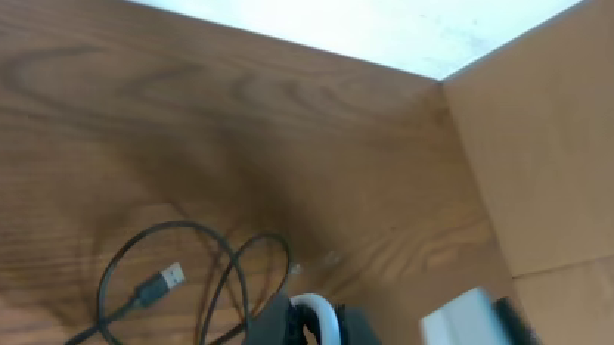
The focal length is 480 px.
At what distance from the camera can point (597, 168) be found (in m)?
0.795

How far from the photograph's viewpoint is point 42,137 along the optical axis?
390 millimetres

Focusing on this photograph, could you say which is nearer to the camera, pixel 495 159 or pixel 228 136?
pixel 228 136

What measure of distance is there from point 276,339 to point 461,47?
0.878m

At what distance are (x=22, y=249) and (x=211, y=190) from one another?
0.592ft

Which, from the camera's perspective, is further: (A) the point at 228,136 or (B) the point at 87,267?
(A) the point at 228,136

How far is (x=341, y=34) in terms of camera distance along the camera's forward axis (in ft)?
2.302

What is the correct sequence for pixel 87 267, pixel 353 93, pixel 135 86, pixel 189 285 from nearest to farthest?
1. pixel 87 267
2. pixel 189 285
3. pixel 135 86
4. pixel 353 93

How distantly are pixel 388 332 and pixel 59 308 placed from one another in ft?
1.271

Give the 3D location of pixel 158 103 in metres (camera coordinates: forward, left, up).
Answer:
(0.483, 0.149, 0.069)

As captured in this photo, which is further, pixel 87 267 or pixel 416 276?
pixel 416 276

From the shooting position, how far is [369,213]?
2.166 feet

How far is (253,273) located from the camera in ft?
1.598

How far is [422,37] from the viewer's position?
78.7 centimetres

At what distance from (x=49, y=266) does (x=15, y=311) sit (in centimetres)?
3.8

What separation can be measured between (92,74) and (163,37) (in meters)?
0.104

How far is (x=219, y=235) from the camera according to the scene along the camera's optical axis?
1.563 ft

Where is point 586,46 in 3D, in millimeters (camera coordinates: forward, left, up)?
(804, -480, 216)

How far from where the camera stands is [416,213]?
74.7cm

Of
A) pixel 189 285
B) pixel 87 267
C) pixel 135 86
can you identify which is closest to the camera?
pixel 87 267

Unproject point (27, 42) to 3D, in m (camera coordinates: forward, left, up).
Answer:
(0.410, 0.240, 0.112)

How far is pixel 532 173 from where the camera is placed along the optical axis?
2.845 ft

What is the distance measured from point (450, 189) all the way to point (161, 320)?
59.7 centimetres
